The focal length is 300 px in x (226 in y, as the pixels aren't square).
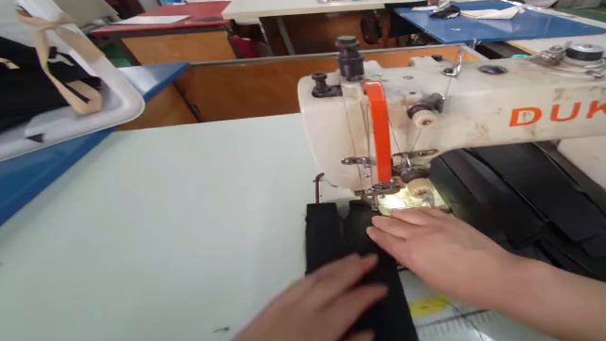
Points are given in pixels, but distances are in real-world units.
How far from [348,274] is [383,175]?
0.123m

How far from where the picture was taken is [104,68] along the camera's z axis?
22.08 inches

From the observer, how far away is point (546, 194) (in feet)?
0.934

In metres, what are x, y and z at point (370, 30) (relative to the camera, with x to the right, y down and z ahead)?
(0.350, -1.061, 1.575)

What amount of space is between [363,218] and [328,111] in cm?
20.4

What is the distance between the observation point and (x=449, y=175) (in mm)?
366

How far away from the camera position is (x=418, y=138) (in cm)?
20.7

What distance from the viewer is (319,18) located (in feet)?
6.760

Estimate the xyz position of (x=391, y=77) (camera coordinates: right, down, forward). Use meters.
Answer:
(0.061, -0.089, 0.205)

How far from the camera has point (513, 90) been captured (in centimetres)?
17.2

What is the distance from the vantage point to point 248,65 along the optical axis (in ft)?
3.308

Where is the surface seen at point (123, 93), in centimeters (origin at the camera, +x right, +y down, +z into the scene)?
(-27.8, -17.4, 59.5)

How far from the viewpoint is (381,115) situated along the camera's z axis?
6.29 inches

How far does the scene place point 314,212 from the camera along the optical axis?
36.6 centimetres

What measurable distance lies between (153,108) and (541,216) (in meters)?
1.045
